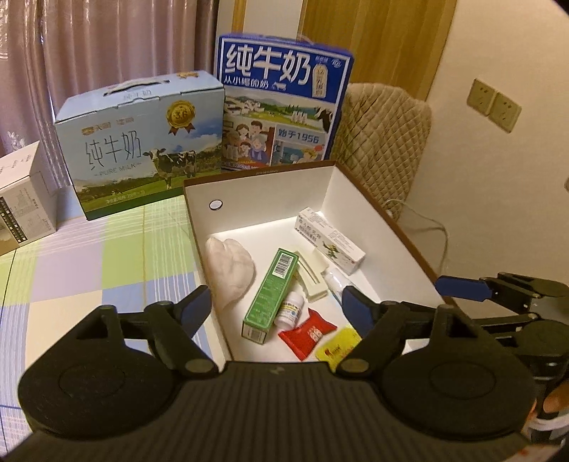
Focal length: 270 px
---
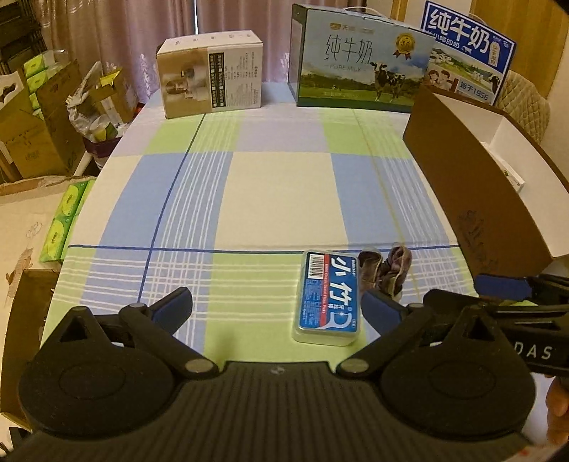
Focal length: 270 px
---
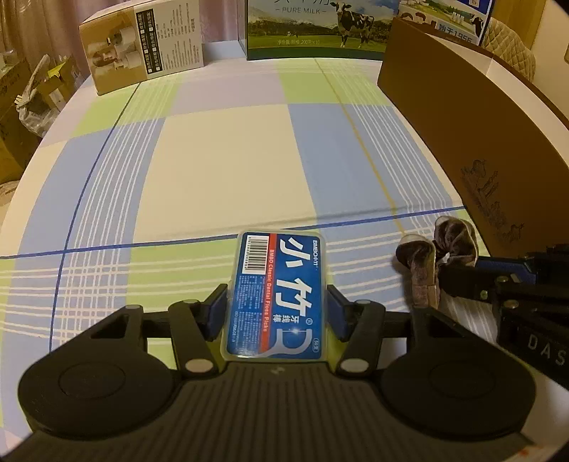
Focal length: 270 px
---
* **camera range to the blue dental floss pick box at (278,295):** 13 centimeters
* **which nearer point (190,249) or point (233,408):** point (233,408)
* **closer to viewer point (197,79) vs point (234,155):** point (234,155)
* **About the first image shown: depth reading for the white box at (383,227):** 35 centimeters
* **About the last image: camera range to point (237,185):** 22 centimeters
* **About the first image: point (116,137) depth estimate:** 33 centimeters
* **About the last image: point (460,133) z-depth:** 21 centimeters
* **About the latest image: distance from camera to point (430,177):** 24 centimeters
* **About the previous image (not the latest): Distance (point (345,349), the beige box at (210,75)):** 44 centimeters
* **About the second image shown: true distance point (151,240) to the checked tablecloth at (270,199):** 15 centimeters
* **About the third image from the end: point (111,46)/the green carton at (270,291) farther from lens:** point (111,46)
